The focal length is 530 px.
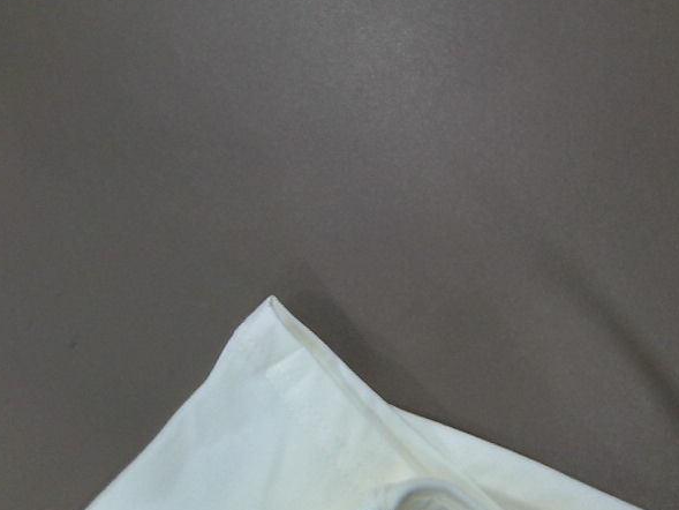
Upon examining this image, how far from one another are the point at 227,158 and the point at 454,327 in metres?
0.11

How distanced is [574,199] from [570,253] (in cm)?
2.0

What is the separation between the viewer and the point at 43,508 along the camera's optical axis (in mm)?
212

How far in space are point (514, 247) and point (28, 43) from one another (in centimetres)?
22.1

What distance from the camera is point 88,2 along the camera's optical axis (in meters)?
0.23

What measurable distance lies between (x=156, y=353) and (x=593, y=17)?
0.21 meters

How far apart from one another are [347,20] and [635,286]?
5.80 inches

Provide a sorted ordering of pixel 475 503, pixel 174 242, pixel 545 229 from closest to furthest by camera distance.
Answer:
pixel 475 503 → pixel 545 229 → pixel 174 242

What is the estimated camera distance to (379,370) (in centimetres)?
19.7

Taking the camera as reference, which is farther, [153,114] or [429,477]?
[153,114]

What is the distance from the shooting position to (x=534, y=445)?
0.19 metres

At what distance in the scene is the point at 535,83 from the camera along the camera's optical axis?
0.20 meters

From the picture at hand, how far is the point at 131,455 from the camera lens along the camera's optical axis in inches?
8.22

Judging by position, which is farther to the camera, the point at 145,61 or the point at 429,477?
the point at 145,61

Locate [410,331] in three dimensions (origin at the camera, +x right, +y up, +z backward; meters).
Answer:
(0.026, -0.028, -0.197)

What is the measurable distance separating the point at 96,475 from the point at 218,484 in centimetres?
5.3

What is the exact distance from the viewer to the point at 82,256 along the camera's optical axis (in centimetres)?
21.9

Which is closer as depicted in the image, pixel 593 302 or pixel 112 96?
pixel 593 302

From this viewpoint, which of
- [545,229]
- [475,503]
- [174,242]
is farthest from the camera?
[174,242]

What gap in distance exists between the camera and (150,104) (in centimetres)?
22.1

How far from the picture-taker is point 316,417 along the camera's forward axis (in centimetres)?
19.0

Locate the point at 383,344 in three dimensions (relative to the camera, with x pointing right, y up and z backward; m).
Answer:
(0.016, -0.033, -0.198)

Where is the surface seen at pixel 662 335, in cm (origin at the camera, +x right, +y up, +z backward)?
(11.2, -2.8, -18.5)
